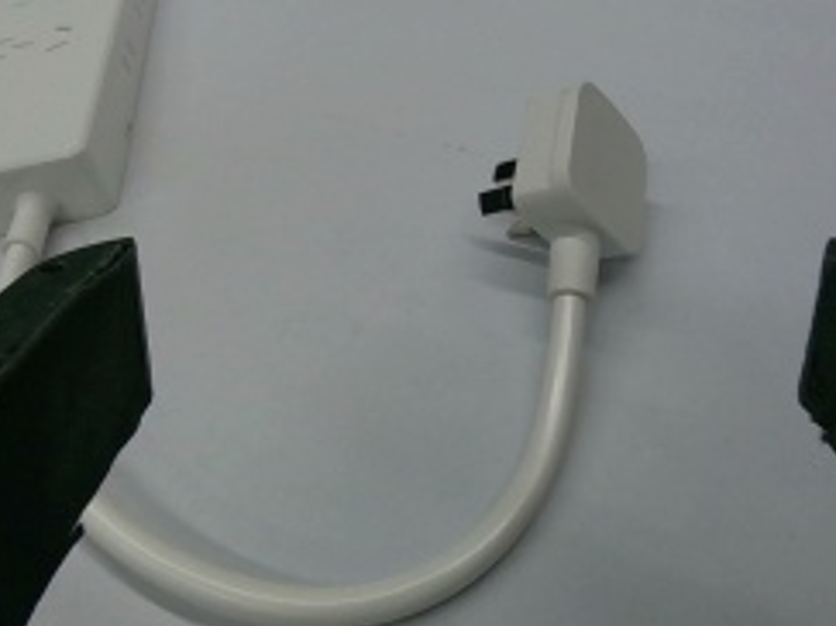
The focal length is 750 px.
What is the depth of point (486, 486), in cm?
15.3
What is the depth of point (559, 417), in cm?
15.5
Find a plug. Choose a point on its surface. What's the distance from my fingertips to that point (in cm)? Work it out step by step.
Where the fingertips would meet: at (463, 263), depth ~ 11.2 cm
Plug: at (576, 177), depth ~ 17.1 cm
Ahead = object depth - fingertip depth = 17.1 - 11.2 = 5.9 cm
Right of the fingertips ~ 3.0 cm
Down from the fingertips ~ -1.6 cm
Distance = sqrt(ahead**2 + right**2 + down**2) = sqrt(5.9**2 + 3.0**2 + (-1.6)**2) = 6.8 cm
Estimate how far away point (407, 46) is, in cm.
28.5
